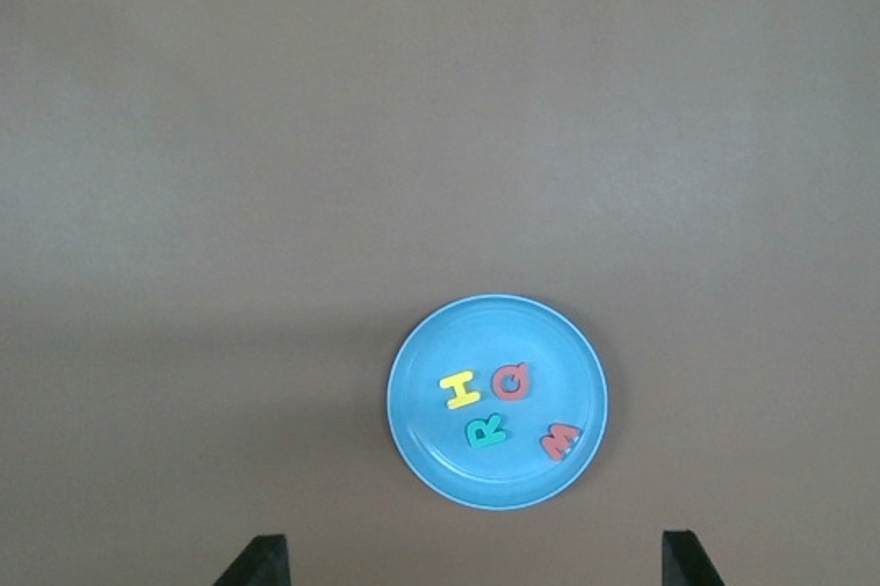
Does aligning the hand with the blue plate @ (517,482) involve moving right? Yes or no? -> Yes.
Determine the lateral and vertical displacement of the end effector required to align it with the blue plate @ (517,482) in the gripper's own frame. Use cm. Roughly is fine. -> It's 1 cm right and 15 cm down in the gripper's frame.
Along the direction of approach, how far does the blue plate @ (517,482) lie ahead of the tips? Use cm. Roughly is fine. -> The blue plate @ (517,482): 41 cm.
